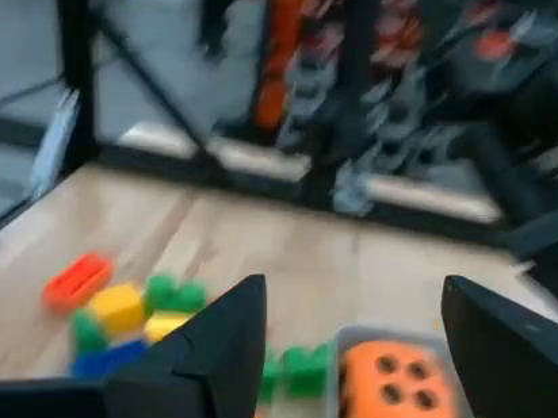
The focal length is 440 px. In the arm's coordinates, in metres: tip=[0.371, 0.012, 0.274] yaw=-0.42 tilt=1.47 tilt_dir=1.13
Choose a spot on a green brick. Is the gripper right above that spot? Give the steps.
Green brick: pixel (87, 330)
Where the gripper would land: below the image
Error right in the image ~ -0.161 m
Error up in the image ~ 0.187 m
Image right, in the arm's axes = (cos(yaw), sin(yaw)) = (cos(-0.42), sin(-0.42)) = (0.913, -0.408)
Image up, in the arm's axes = (-sin(yaw), cos(yaw)) = (0.408, 0.913)
Move = error right * image right + error up * image up = -0.161 * (0.913, -0.408) + 0.187 * (0.408, 0.913) = (-0.071, 0.236) m
Target = tip + move = (0.371, 0.012) + (-0.071, 0.236) = (0.300, 0.248) m
Length of the move = sqrt((-0.071)**2 + 0.236**2) = 0.246 m
Lined up (within 0.02 m)? 0.246 >= 0.02, so no
